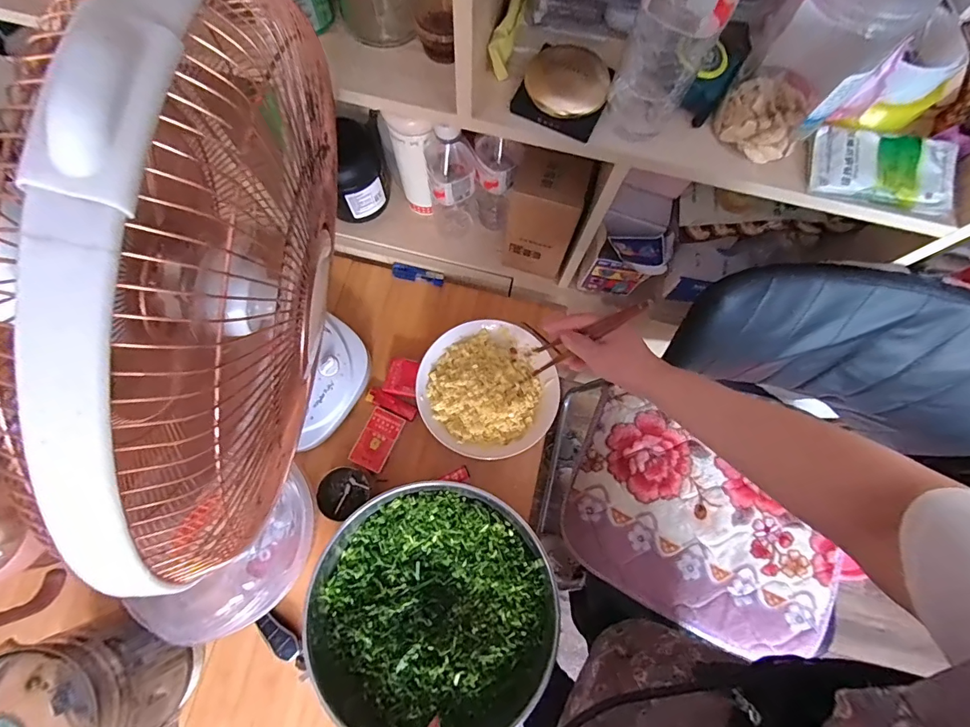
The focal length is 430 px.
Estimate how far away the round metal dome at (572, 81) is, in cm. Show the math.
Edge pixels: (523, 81), (611, 81)
Actual size ≈ 8.2 cm
Size in the image = 611 - 523 = 88 px
Depth = focal length × actual size / size in the image = 430 × 8.2 / 88 = 40.1 cm
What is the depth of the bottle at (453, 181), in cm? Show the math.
Edge pixels: (445, 125), (460, 237)
Actual size ≈ 16.3 cm
Size in the image = √((460 - 445)² + (237 - 125)²) = 113 px
Depth = focal length × actual size / size in the image = 430 × 16.3 / 113 = 62.0 cm
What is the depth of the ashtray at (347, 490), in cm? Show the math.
Edge pixels: (316, 494), (371, 494)
Actual size ≈ 8.2 cm
Size in the image = 371 - 316 = 55 px
Depth = focal length × actual size / size in the image = 430 × 8.2 / 55 = 64.1 cm
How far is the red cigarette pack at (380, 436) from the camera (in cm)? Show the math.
Edge pixels: (390, 412), (362, 468)
Actual size ≈ 9.4 cm
Size in the image = √((390 - 362)² + (468 - 412)²) = 63 px
Depth = focal length × actual size / size in the image = 430 × 9.4 / 63 = 64.2 cm
